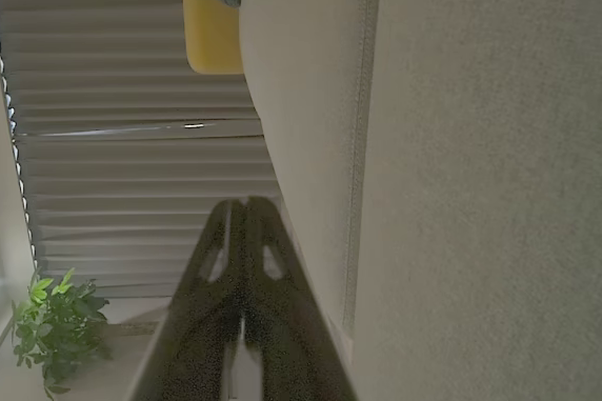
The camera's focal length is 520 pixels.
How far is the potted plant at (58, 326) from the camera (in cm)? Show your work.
True span ≈ 69.3 cm
Endpoints: (28, 288), (88, 364)
Span in pixels = √((88 - 28)² + (364 - 288)²) = 97 px
Distance from the camera = focal length · true span / span in pixels = 520 · 69.3 / 97 = 371.5 cm
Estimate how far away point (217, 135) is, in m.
3.984
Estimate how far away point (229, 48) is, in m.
2.836
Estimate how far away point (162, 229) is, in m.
4.268
